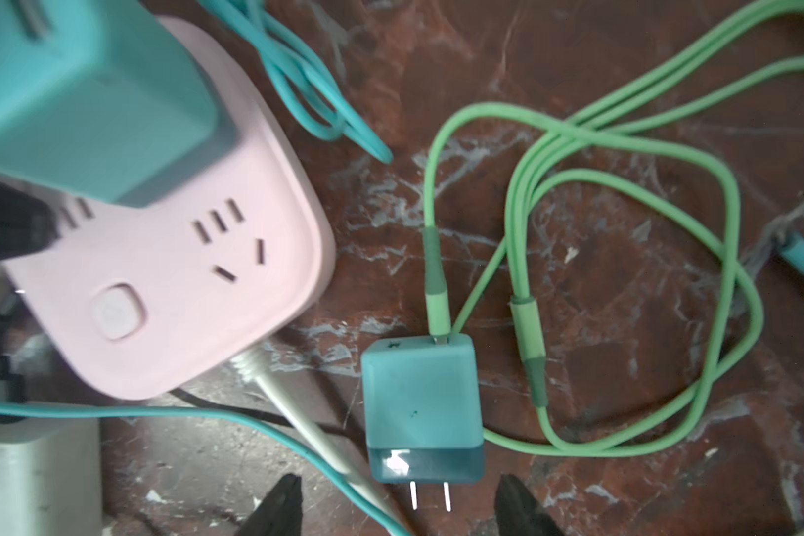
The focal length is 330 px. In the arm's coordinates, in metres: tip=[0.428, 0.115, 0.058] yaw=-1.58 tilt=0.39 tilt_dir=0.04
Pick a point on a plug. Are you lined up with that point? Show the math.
Plug: pixel (422, 384)
Spot straight below the gripper: (392, 454)
Gap right in the image ≈ 0.010 m
Gap up in the image ≈ 0.022 m
Image right, in the arm's axes = (cos(yaw), sin(yaw)) = (cos(-1.58), sin(-1.58)) = (-0.009, -1.000)
Image up, in the arm's axes = (-sin(yaw), cos(yaw)) = (1.000, -0.009)
Move = gap right · image right + gap up · image up = 0.010 · (-0.009, -1.000) + 0.022 · (1.000, -0.009) = (0.022, -0.010) m
Target = tip + move = (0.428, 0.115) + (0.022, -0.010) = (0.450, 0.105) m
Length of the move = √(0.022² + (-0.010)²) = 0.024 m
Lined up (within 0.02 m)? 0.024 ≥ 0.02, so no
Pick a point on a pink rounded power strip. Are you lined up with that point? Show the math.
Pink rounded power strip: pixel (161, 285)
Spot straight below the gripper: (392, 454)
Gap right in the image ≈ -0.075 m
Gap up in the image ≈ 0.053 m
Image right, in the arm's axes = (cos(yaw), sin(yaw)) = (cos(-1.58), sin(-1.58)) = (-0.009, -1.000)
Image up, in the arm's axes = (-sin(yaw), cos(yaw)) = (1.000, -0.009)
Move = gap right · image right + gap up · image up = -0.075 · (-0.009, -1.000) + 0.053 · (1.000, -0.009) = (0.054, 0.075) m
Target = tip + move = (0.428, 0.115) + (0.054, 0.075) = (0.482, 0.190) m
Length of the move = √(0.054² + 0.075²) = 0.092 m
Lined up (within 0.02 m)? 0.092 ≥ 0.02, so no
